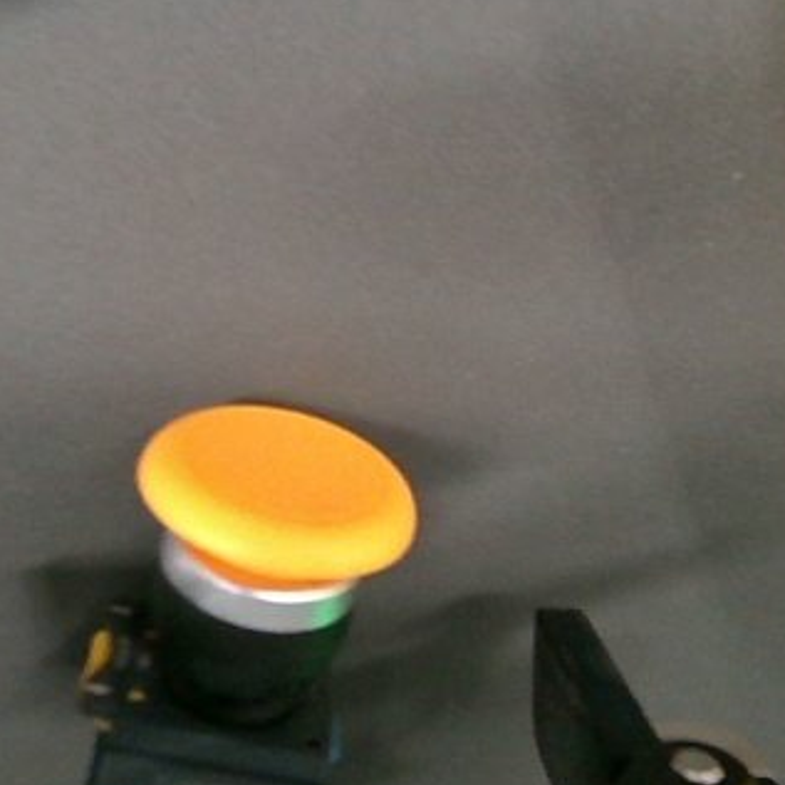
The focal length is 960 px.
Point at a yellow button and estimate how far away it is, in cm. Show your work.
Position in the image: (278, 498)
Edge pixels: (136, 477), (413, 516)
Apparent size = √((413 − 136)² + (516 − 477)²) = 280 px
True size ≈ 3.9 cm
Depth = focal length × true size / apparent size = 960 × 3.9 / 280 = 13.4 cm
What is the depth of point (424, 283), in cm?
14.9
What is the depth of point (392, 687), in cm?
16.8
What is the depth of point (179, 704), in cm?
13.9
